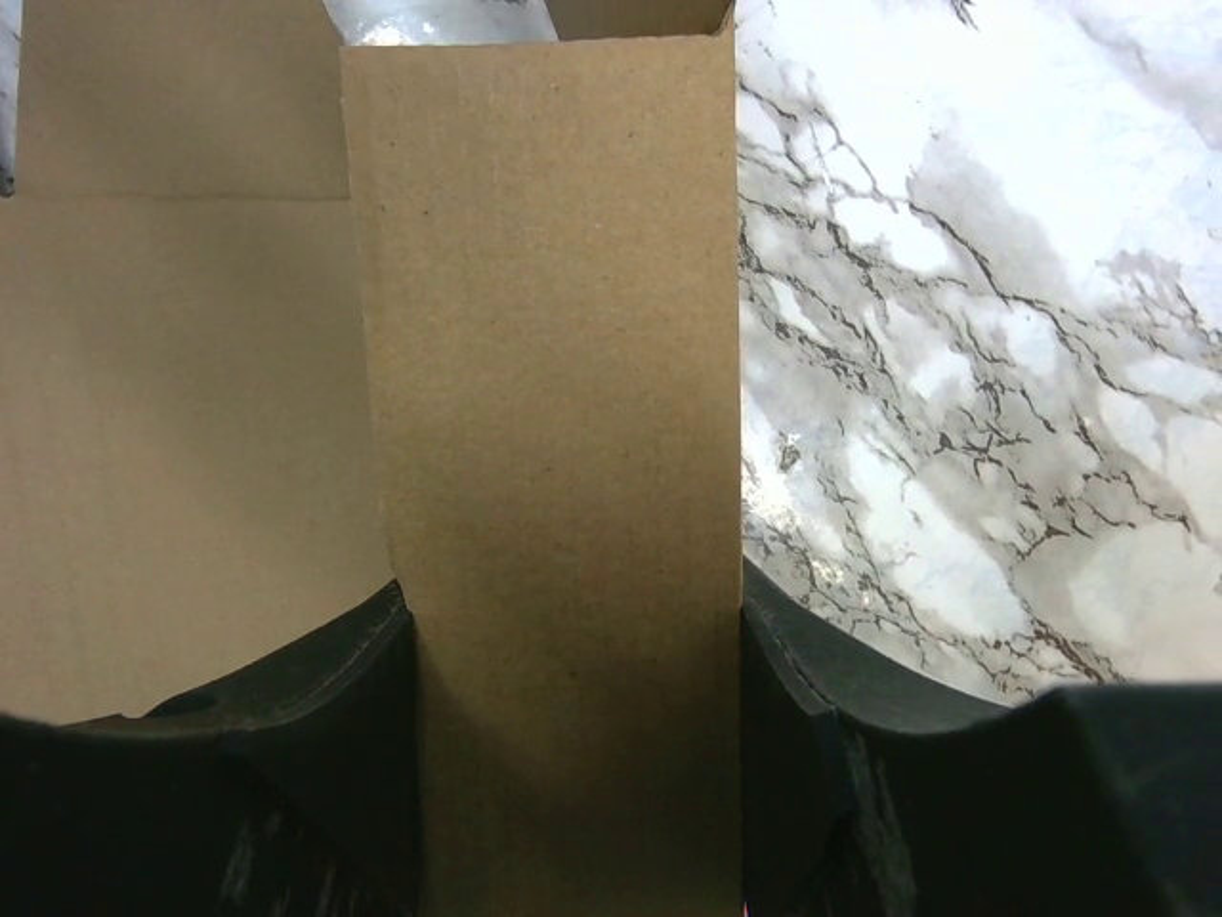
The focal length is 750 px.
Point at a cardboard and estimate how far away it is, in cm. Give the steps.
Location: (545, 201)
Edge pixels: (381, 462), (738, 457)
Apparent size = √((738 − 381)² + (462 − 457)²) = 357 px
True size ≈ 4.8 cm
Depth = focal length × true size ÷ apparent size = 750 × 4.8 ÷ 357 = 10.1 cm
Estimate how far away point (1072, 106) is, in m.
0.190
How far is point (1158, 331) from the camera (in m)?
0.201
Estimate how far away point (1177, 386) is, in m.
0.204
